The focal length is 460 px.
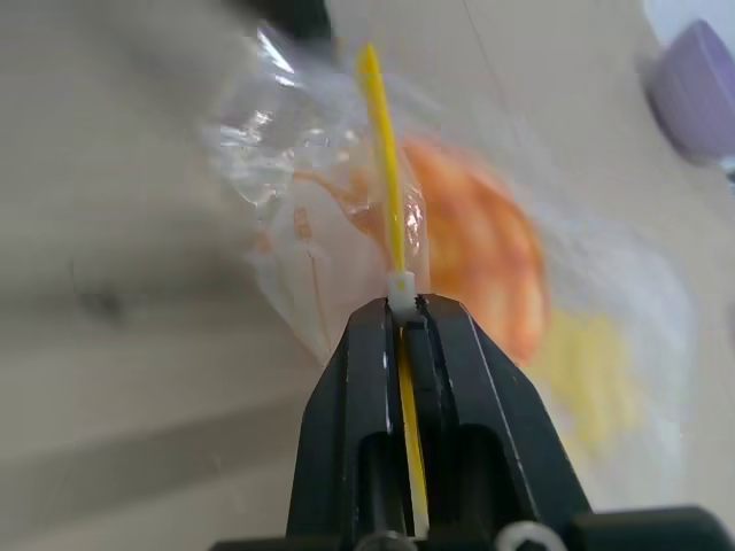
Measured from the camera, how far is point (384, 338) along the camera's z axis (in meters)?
0.08

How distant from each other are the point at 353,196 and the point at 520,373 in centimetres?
6.4

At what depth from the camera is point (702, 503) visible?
0.19 meters

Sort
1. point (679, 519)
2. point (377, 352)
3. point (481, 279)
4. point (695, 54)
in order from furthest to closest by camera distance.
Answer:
point (695, 54)
point (481, 279)
point (377, 352)
point (679, 519)

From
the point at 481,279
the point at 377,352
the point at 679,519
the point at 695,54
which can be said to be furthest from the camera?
the point at 695,54

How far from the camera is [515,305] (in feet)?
0.42

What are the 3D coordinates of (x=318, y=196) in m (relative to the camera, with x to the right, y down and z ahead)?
(-0.011, -0.020, 0.116)

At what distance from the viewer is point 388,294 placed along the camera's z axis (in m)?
0.10

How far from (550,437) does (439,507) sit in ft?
0.06

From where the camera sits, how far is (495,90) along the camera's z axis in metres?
0.21

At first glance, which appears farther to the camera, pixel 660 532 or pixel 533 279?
pixel 533 279

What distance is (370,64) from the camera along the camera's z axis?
0.10 m

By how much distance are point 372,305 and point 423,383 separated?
1.29 inches

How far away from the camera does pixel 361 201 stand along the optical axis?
0.11 meters

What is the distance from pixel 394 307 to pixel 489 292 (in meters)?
0.04

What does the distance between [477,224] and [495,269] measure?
1.4cm

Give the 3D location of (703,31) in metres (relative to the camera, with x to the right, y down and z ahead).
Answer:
(0.278, -0.199, 0.368)

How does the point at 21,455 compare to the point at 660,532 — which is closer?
the point at 660,532

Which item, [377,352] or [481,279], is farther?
[481,279]

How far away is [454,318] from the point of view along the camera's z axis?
3.12 inches

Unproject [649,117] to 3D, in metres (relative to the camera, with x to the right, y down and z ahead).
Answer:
(0.226, -0.124, 0.355)

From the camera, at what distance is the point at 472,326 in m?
0.08

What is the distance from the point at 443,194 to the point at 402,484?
0.08 meters
